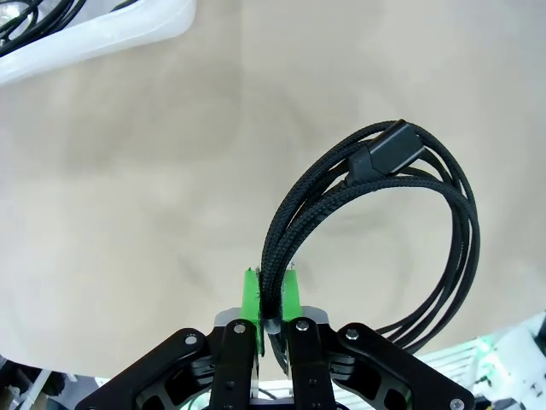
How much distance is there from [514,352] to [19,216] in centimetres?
90.3

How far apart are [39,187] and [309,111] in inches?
10.77

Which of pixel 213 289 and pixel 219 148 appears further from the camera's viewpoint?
pixel 213 289

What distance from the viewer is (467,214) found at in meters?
0.141

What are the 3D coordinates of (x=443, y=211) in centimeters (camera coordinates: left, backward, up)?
(-17.2, -27.7, -0.1)

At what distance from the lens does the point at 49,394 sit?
3.855 ft

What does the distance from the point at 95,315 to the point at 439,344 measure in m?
0.425

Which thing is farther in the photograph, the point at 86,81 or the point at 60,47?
the point at 86,81

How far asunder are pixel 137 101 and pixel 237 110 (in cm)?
8.7

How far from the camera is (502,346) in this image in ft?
1.678

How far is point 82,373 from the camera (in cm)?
32.9

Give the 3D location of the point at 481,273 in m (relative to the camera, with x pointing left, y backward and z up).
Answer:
(-0.251, -0.305, -0.075)

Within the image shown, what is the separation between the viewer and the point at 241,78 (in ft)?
0.771

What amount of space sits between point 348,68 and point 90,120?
0.231 metres

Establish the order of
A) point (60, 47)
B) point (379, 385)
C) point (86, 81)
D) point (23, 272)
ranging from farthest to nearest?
point (23, 272)
point (86, 81)
point (60, 47)
point (379, 385)

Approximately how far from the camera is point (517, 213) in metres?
0.283

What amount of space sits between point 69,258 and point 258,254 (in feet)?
0.662

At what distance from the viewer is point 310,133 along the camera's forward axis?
25.1 cm

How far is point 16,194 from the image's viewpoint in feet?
0.824

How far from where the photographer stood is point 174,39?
0.222 meters

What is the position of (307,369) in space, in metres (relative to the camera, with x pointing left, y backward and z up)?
(-0.011, -0.082, -0.046)

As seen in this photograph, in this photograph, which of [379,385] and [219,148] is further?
[219,148]

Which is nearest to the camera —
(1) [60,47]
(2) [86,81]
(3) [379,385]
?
(3) [379,385]
